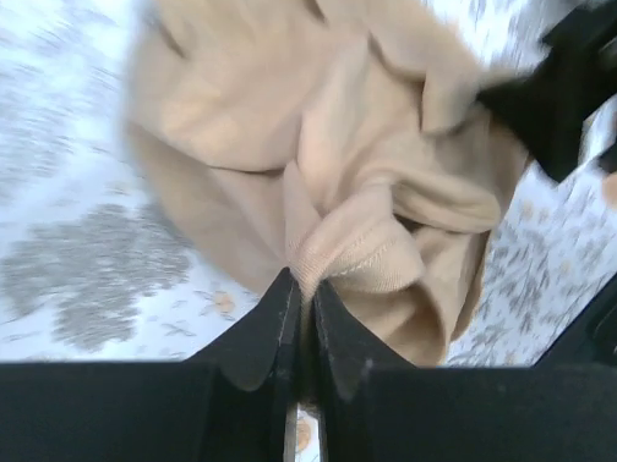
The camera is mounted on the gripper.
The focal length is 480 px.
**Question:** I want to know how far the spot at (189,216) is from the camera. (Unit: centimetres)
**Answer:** 30.4

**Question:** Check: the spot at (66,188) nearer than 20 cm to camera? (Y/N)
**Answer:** N.

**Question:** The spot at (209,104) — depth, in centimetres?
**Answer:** 29.4

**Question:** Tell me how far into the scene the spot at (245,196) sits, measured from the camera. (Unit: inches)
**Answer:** 11.0

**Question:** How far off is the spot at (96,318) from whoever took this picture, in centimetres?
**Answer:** 30.7

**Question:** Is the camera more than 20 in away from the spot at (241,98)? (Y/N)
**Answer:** N.

